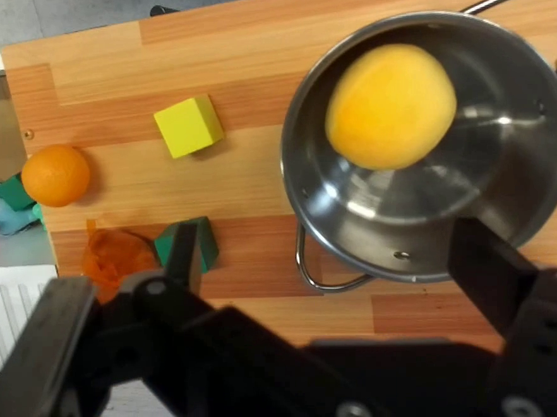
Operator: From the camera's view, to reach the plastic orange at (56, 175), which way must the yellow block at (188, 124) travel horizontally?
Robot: Left
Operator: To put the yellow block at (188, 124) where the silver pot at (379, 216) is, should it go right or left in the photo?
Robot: Right
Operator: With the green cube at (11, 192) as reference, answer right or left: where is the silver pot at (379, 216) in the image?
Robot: Right
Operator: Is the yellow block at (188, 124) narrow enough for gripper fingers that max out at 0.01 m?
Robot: No
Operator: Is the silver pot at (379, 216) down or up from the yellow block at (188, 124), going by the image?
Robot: Down
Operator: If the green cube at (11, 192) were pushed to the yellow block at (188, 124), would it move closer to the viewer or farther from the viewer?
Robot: Closer
